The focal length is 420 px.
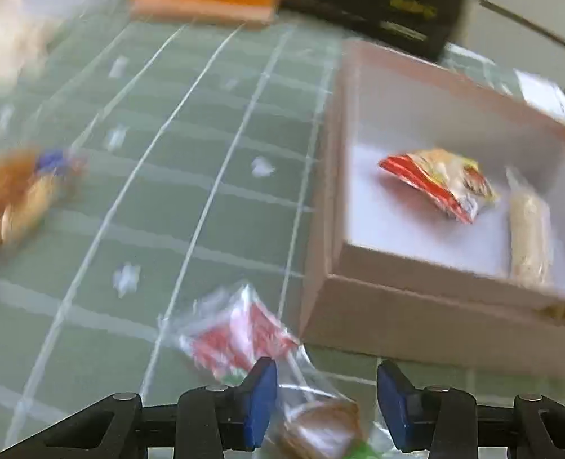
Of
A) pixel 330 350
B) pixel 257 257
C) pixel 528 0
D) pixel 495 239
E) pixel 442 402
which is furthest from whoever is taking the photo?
pixel 528 0

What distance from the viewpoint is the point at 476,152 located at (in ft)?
0.99

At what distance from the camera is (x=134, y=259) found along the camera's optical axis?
200mm

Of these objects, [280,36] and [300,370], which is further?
[280,36]

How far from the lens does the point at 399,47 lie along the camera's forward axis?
1.491 ft

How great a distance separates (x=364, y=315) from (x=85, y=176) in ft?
0.58

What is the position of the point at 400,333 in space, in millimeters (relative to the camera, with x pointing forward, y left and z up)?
(168, -49, -43)

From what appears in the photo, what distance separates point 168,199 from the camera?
229 mm

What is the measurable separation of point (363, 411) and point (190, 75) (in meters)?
0.28

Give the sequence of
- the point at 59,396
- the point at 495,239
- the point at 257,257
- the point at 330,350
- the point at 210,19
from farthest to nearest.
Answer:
the point at 210,19
the point at 495,239
the point at 257,257
the point at 330,350
the point at 59,396

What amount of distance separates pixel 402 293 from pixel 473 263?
11.3cm

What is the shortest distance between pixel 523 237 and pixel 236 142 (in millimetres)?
196

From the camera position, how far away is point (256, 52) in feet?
1.20

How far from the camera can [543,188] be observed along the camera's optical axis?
0.970 ft

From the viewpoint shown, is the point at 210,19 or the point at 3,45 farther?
the point at 210,19

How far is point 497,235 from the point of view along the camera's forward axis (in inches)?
10.11

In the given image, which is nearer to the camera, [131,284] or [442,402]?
[442,402]

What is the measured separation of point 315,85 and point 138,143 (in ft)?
0.53

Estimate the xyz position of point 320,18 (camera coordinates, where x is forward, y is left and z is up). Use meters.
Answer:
(0.467, -0.040, 0.258)

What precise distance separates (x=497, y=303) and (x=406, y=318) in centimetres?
3.8

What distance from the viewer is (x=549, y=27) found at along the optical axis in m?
0.98

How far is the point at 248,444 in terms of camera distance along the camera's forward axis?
87 millimetres

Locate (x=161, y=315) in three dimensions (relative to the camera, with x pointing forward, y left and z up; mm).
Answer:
(182, 55, -38)
